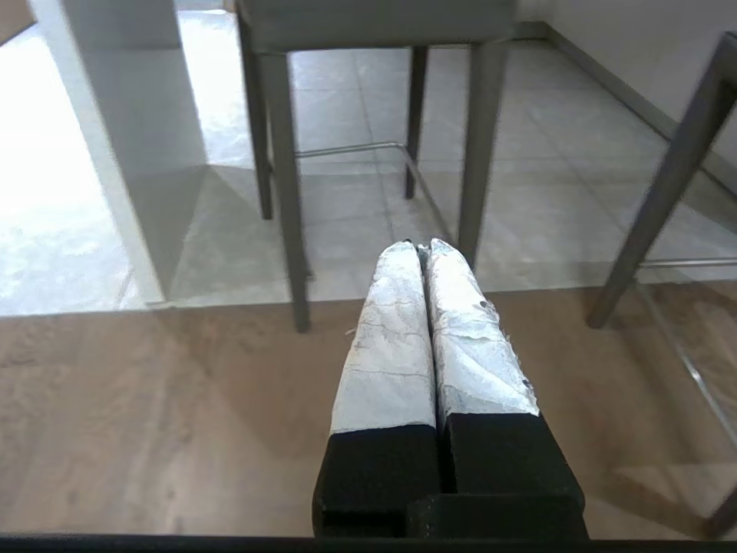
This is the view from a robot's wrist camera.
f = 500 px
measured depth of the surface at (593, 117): 1.78m
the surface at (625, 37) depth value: 1.79m
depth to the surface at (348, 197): 1.35m
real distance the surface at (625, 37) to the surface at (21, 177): 2.03m
